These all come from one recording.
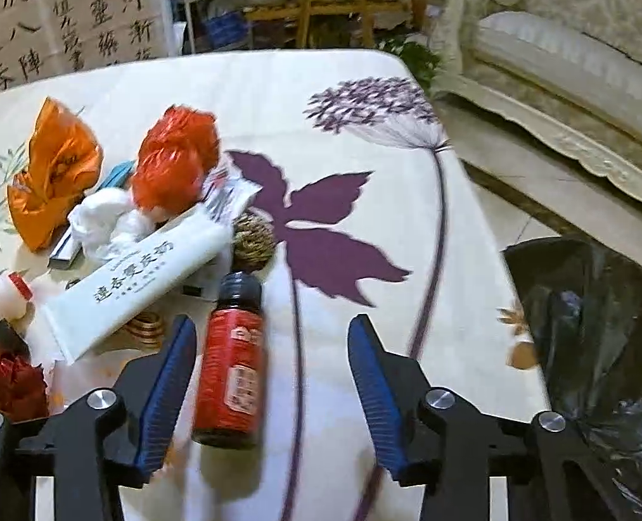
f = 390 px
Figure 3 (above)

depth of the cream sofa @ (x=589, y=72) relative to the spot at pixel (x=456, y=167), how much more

Approximately 77.3 centimetres.

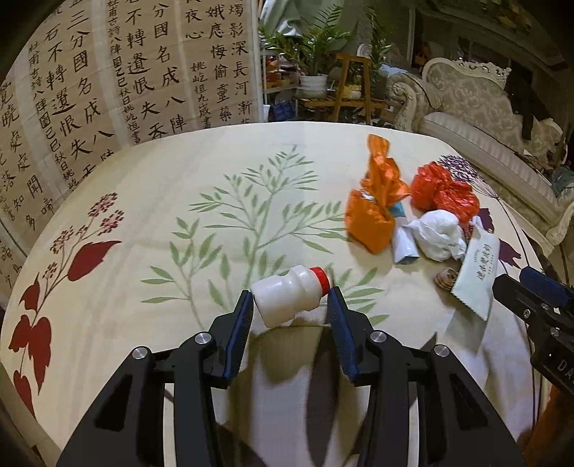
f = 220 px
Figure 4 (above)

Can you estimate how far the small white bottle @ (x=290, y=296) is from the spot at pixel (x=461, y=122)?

It's about 182.8 centimetres.

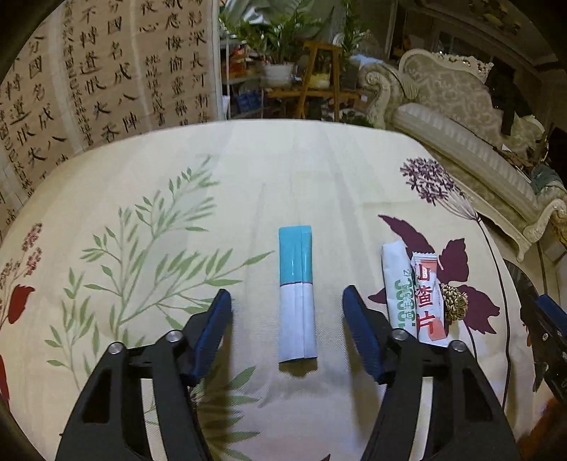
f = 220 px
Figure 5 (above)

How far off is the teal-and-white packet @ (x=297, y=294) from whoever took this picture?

The teal-and-white packet @ (x=297, y=294) sits about 12.2 centimetres away.

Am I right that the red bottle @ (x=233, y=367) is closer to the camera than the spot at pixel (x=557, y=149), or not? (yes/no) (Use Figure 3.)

yes

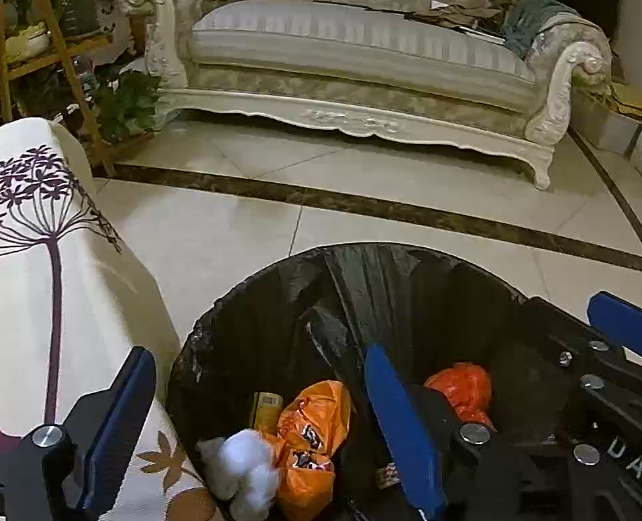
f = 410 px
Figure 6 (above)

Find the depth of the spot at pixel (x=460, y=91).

The camera is 127.7 centimetres from the spot at pixel (x=460, y=91).

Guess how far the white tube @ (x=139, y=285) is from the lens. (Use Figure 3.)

I'd say 15.0 centimetres.

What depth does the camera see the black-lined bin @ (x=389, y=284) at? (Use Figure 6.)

That's 32.1 centimetres.

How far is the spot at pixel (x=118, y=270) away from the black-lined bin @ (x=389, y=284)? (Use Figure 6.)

Just about 20.1 centimetres.

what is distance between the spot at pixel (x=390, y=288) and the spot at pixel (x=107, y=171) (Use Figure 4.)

About 49.2 centimetres apart.

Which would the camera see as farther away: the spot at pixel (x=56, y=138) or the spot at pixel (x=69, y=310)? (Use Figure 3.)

The spot at pixel (x=56, y=138), by depth.

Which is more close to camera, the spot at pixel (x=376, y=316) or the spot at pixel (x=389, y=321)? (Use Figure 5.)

The spot at pixel (x=376, y=316).

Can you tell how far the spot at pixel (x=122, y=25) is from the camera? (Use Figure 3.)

I'd say 81.8 centimetres.

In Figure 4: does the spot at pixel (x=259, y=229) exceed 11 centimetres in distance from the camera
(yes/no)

yes

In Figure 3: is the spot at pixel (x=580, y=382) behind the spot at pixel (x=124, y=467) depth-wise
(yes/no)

yes

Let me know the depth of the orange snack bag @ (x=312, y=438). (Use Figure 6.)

23.7 centimetres.

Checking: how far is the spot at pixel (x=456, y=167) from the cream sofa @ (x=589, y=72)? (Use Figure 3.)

The distance is about 130.1 centimetres.

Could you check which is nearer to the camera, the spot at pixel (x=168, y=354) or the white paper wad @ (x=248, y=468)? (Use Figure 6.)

The white paper wad @ (x=248, y=468), it seems.

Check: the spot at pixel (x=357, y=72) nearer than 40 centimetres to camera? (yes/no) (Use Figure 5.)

no

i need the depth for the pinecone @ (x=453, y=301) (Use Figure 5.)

The depth is 11.2 centimetres.

